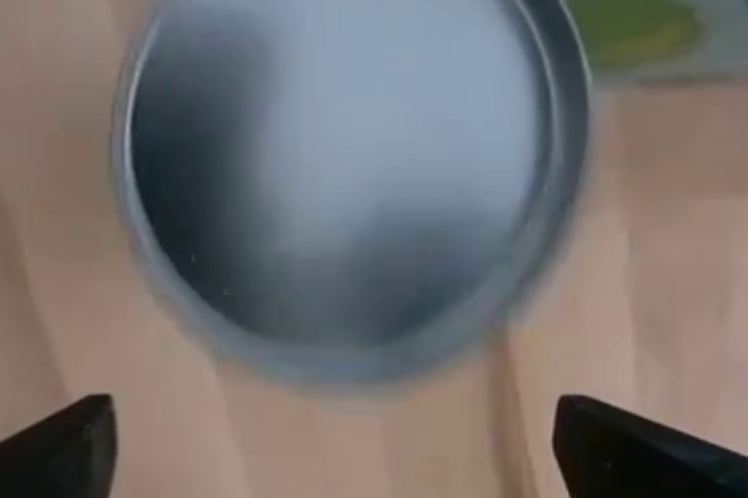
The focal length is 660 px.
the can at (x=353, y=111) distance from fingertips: 5.2 centimeters.
